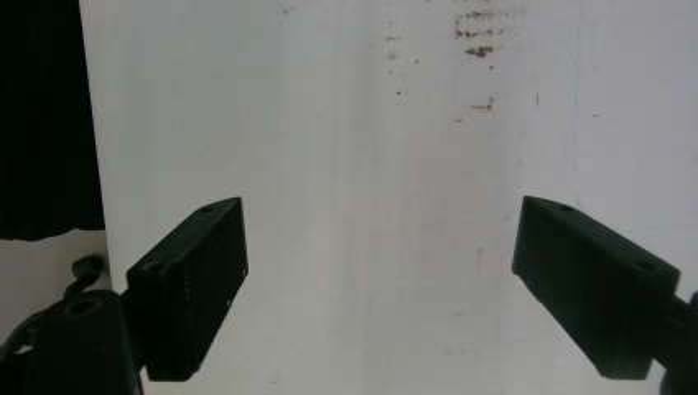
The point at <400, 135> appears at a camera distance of 22.2 cm.
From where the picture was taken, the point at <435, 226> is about 22.9 cm away.
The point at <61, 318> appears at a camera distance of 6.1 cm.
